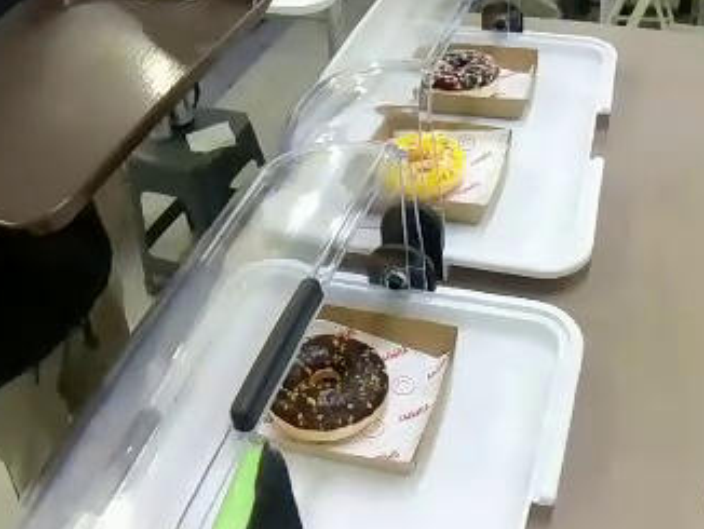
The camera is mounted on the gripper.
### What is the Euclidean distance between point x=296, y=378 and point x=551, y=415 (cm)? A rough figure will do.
19 cm

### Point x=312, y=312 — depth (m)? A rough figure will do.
0.40 m

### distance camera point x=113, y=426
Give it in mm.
396 mm

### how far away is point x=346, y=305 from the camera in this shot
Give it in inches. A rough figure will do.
26 in

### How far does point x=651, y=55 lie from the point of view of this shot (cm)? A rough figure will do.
95 cm

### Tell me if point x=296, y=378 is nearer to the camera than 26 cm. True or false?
false

